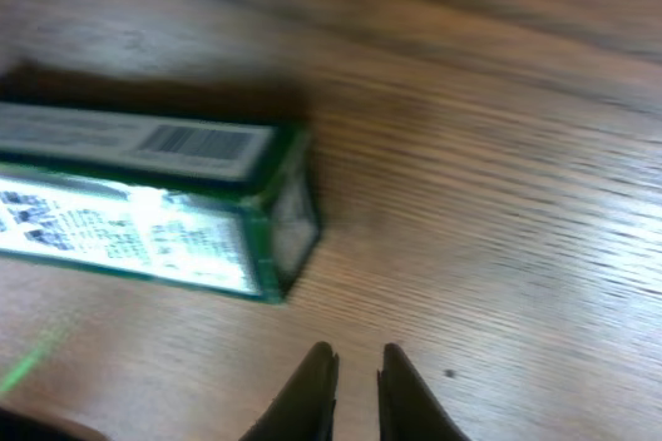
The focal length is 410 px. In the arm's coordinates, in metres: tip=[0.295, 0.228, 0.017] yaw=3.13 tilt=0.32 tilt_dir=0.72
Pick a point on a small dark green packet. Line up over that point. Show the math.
Small dark green packet: pixel (148, 197)
Spot straight below the gripper: (377, 281)
Error right in the image ≈ -0.041 m
Error up in the image ≈ 0.039 m
Image right, in the arm's axes = (cos(yaw), sin(yaw)) = (cos(3.13), sin(3.13)) = (-1.000, 0.012)
Image up, in the arm's axes = (-sin(yaw), cos(yaw)) = (-0.012, -1.000)
Move = error right * image right + error up * image up = -0.041 * (-1.000, 0.012) + 0.039 * (-0.012, -1.000) = (0.041, -0.039) m
New position = tip + move = (0.295, 0.228) + (0.041, -0.039) = (0.336, 0.189) m
Length of the move = sqrt(0.041^2 + (-0.039)^2) = 0.057 m
Lined up before the move (within 0.02 m)? 0.057 >= 0.02, so no
